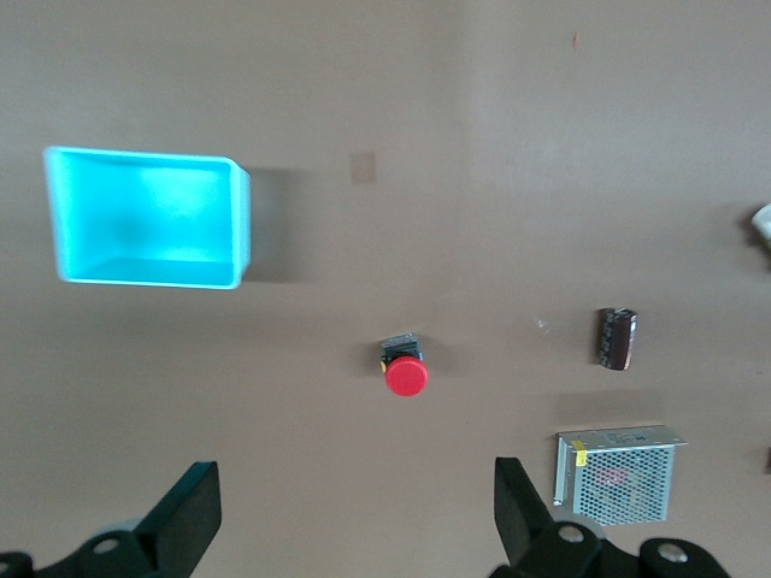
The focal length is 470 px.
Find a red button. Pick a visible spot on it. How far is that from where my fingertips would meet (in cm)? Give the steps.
Where the fingertips would meet: at (359, 470), depth ≈ 16.4 cm
Red button: at (405, 373), depth ≈ 42.2 cm
Forward = object depth - fingertip depth = 42.2 - 16.4 = 25.8 cm
Right of the fingertips ≈ 2.5 cm
Down from the fingertips ≈ 1.0 cm
Total distance = √(forward² + right² + down²) = √(25.8² + 2.5² + 1.0²) = 25.9 cm
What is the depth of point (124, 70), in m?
0.41
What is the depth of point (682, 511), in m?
0.57
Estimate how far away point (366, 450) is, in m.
0.52
